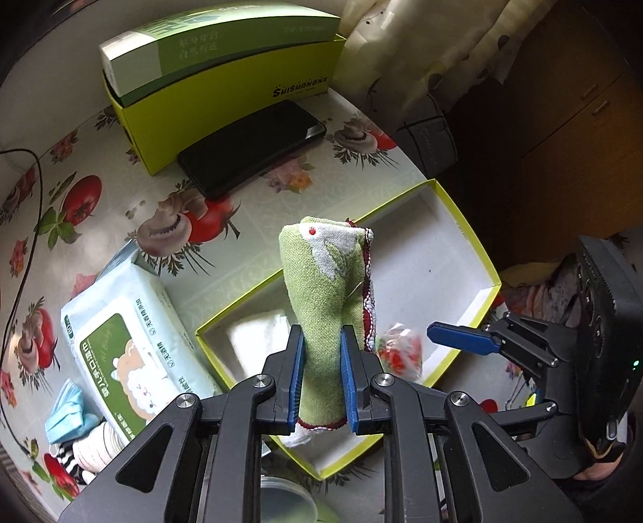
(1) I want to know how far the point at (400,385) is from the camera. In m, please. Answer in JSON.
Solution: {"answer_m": 0.08}
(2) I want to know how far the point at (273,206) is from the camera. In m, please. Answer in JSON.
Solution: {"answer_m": 0.23}
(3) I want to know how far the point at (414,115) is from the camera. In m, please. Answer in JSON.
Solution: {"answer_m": 0.52}
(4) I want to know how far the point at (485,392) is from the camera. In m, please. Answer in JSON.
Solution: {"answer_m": 0.23}
